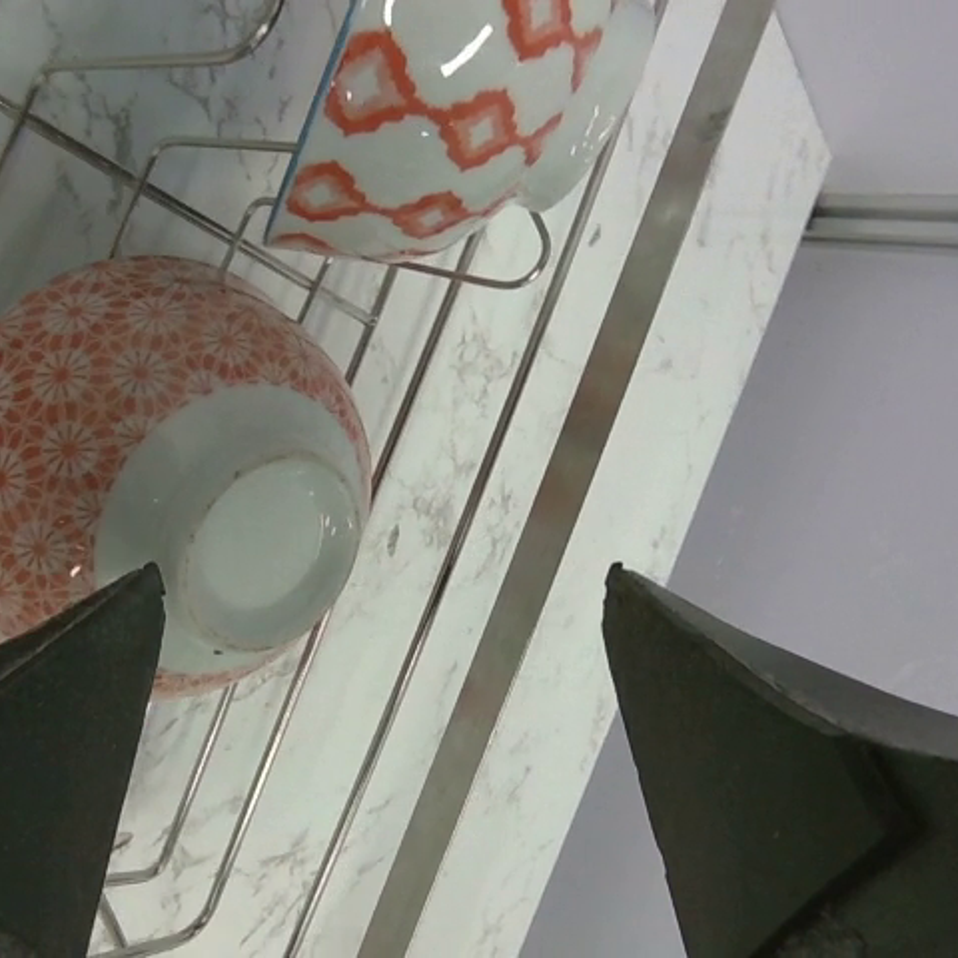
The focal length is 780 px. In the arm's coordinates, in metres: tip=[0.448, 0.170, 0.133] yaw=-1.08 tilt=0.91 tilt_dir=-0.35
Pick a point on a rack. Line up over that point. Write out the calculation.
Rack: at (208, 224)
Going straight down, the gripper lands at: (284, 546)
Gap right in the image ≈ 0.037 m (measured in the arm's xy plane; from this camera angle, the point appears left of the landing spot)
Gap up in the image ≈ 0.067 m
Image right, in the arm's axes = (cos(yaw), sin(yaw)) = (cos(-1.08), sin(-1.08)) = (0.471, -0.882)
Image up, in the arm's axes = (-sin(yaw), cos(yaw)) = (0.882, 0.471)
Move = gap right × image right + gap up × image up = 0.037 × (0.471, -0.882) + 0.067 × (0.882, 0.471) = (0.077, -0.001) m
Goal = tip + move = (0.448, 0.170) + (0.077, -0.001) = (0.525, 0.169) m
Distance to move = √(0.077² + (-0.001)²) = 0.077 m
Lined up before the move (within 0.02 m)? 0.077 ≥ 0.02, so no
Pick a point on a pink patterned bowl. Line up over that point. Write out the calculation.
Pink patterned bowl: at (142, 418)
Going straight down, the gripper lands at: (284, 546)
Gap right in the image ≈ -0.022 m
Gap up in the image ≈ 0.030 m
Image right, in the arm's axes = (cos(yaw), sin(yaw)) = (cos(-1.08), sin(-1.08)) = (0.471, -0.882)
Image up, in the arm's axes = (-sin(yaw), cos(yaw)) = (0.882, 0.471)
Move = gap right × image right + gap up × image up = -0.022 × (0.471, -0.882) + 0.030 × (0.882, 0.471) = (0.016, 0.034) m
Goal = tip + move = (0.448, 0.170) + (0.016, 0.034) = (0.464, 0.204) m
Distance to move = √(0.016² + 0.034²) = 0.038 m
Lined up before the move (within 0.02 m)? 0.038 ≥ 0.02, so no
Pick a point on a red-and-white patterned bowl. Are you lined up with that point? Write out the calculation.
Red-and-white patterned bowl: at (458, 110)
Going straight down, the gripper lands at: (284, 546)
Gap right in the image ≈ 0.018 m
Gap up in the image ≈ 0.085 m
Image right, in the arm's axes = (cos(yaw), sin(yaw)) = (cos(-1.08), sin(-1.08)) = (0.471, -0.882)
Image up, in the arm's axes = (-sin(yaw), cos(yaw)) = (0.882, 0.471)
Move = gap right × image right + gap up × image up = 0.018 × (0.471, -0.882) + 0.085 × (0.882, 0.471) = (0.083, 0.024) m
Goal = tip + move = (0.448, 0.170) + (0.083, 0.024) = (0.531, 0.194) m
Distance to move = √(0.083² + 0.024²) = 0.086 m
Lined up (within 0.02 m)? 0.086 ≥ 0.02, so no
